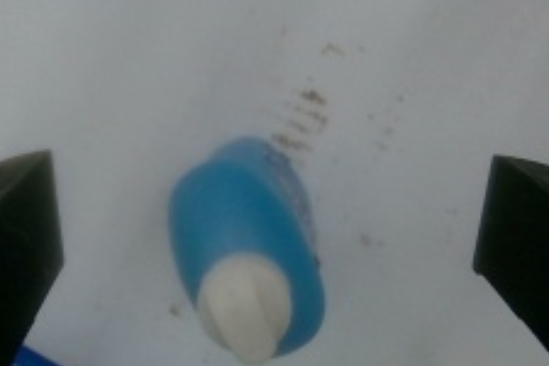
<question>Does the width of the white cap exceed 0.06 m? Yes or no?</question>
<answer>no</answer>
<question>How far off is the white cap from whoever took this picture? Give it in metres.</question>
<answer>0.172 m from the camera.</answer>
